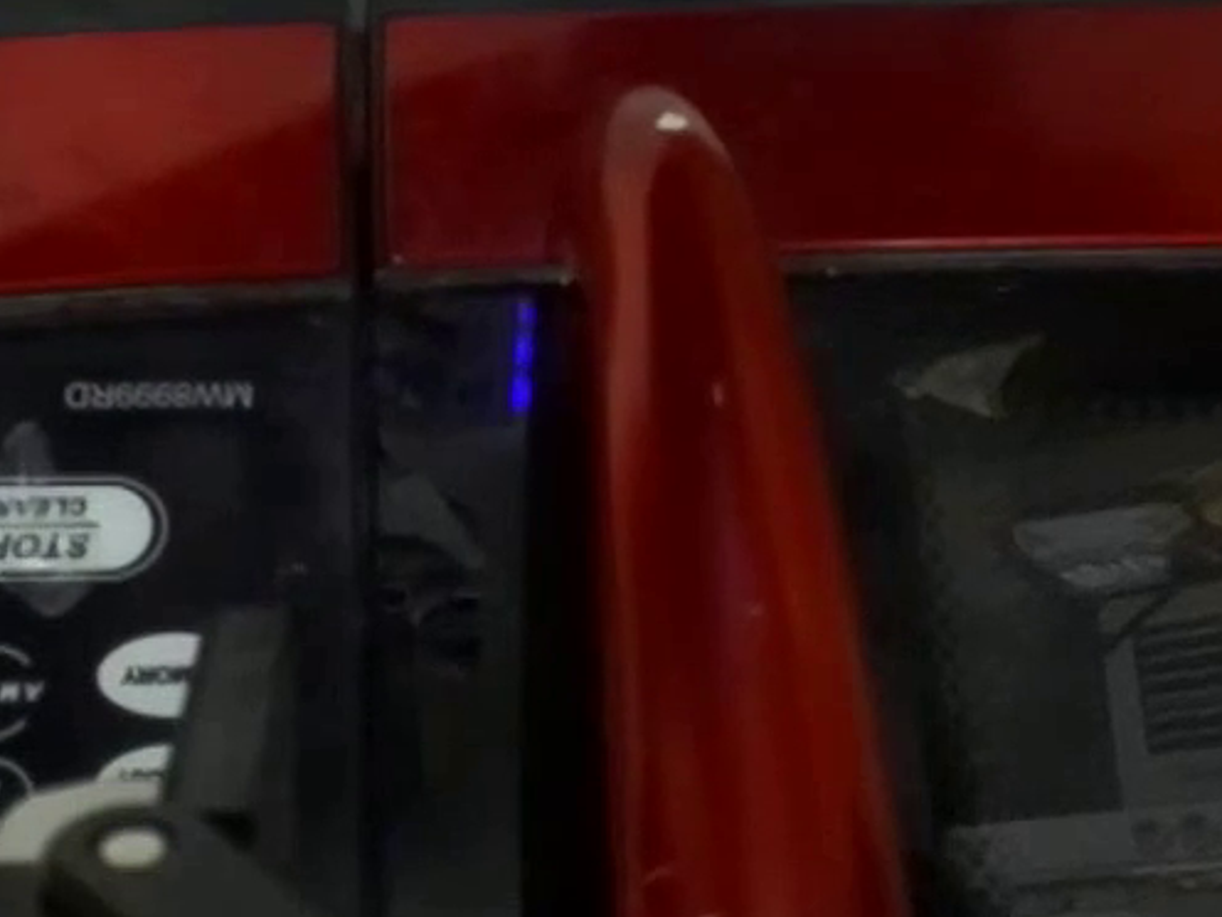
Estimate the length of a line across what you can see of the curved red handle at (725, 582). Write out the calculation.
Actual size ≈ 2.5 cm
Opposite edges: (600, 597), (848, 569)
Size in the image = √((848 - 600)² + (597 - 569)²) = 250 px
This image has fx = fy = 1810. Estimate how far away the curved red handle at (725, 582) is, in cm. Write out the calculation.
Depth = focal length × actual size / size in the image = 1810 × 2.5 / 250 = 18.1 cm
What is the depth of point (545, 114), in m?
0.229
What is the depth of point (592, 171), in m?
0.213
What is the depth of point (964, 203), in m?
0.221
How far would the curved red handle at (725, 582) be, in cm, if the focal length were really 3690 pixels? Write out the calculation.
Depth = focal length × actual size / size in the image = 3690 × 2.5 / 250 = 36.9 cm
